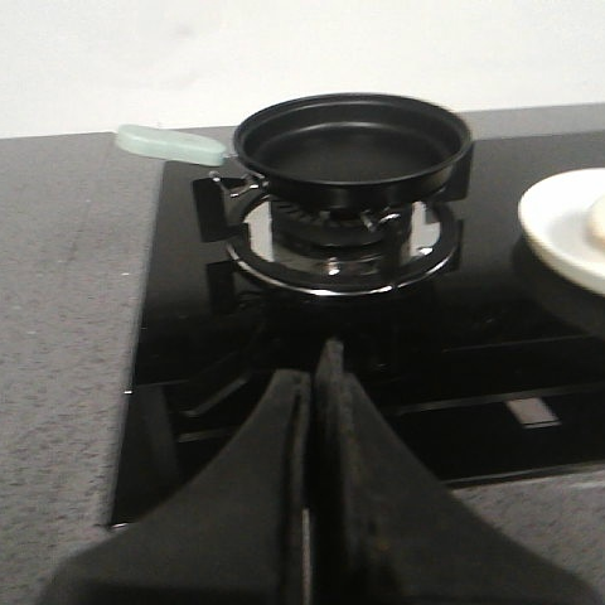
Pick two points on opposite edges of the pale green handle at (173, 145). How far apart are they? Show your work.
True span ≈ 6.7 cm
Endpoints: (114, 136), (229, 154)
Apparent span = √((229 - 114)² + (154 - 136)²) = 116 px
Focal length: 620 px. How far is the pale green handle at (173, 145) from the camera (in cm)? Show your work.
Depth = focal length · true span / apparent span = 620 · 6.7 / 116 = 35.8 cm
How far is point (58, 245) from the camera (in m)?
0.49
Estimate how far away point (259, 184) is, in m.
0.41
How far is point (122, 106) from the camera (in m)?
0.68
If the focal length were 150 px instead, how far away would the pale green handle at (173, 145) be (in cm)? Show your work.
Depth = focal length · true span / apparent span = 150 · 6.7 / 116 = 8.7 cm
